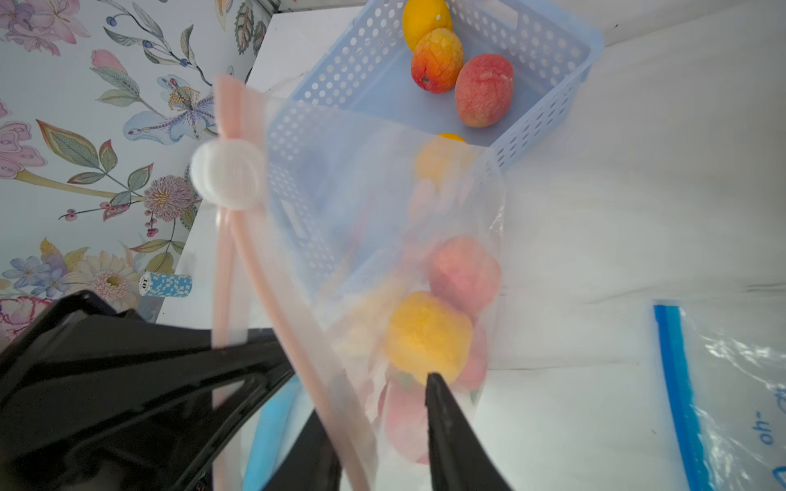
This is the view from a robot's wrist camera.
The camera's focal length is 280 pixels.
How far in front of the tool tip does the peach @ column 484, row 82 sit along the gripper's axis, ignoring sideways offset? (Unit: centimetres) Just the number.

25.5

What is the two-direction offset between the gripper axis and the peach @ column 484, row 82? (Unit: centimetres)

10.0 right and 9.3 up

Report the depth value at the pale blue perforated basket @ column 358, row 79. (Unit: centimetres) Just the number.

39.6

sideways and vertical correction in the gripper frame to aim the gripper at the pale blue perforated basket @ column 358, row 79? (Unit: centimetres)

4.0 left and 9.9 up

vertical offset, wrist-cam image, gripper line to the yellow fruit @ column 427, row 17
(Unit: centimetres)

15.8 up

